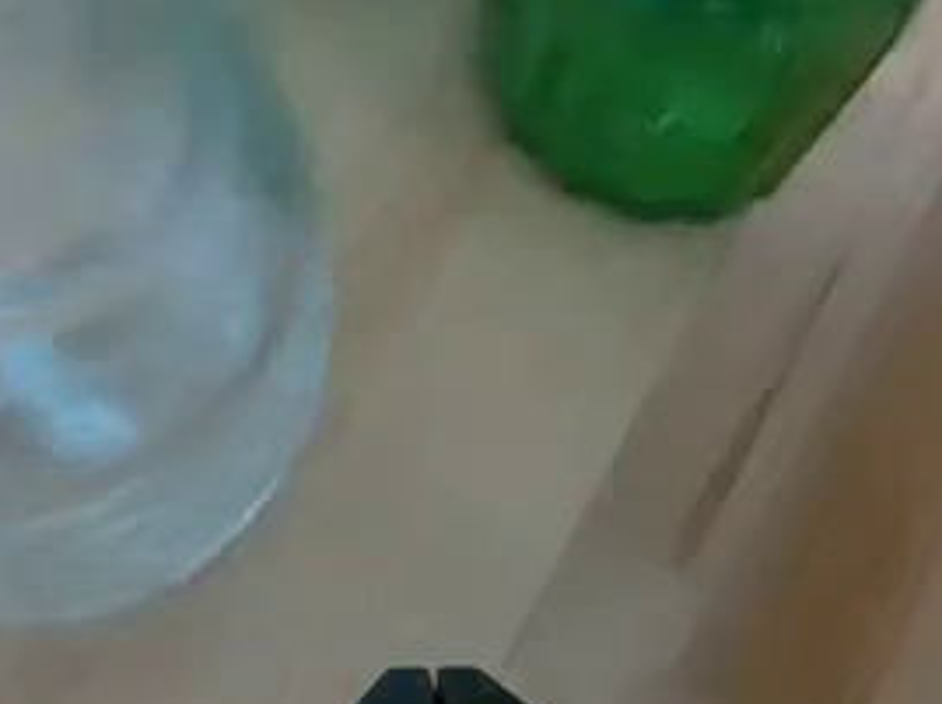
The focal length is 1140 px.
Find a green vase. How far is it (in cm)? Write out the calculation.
Pixel: (702, 5)
Endpoints: (485, 50), (884, 50)
Apparent size = 884 - 485 = 399 px
Real size ≈ 6.2 cm
Depth = focal length · real size / apparent size = 1140 · 6.2 / 399 = 17.7 cm
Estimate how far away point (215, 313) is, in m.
0.178
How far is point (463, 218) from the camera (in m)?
0.190
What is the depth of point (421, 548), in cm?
17.4
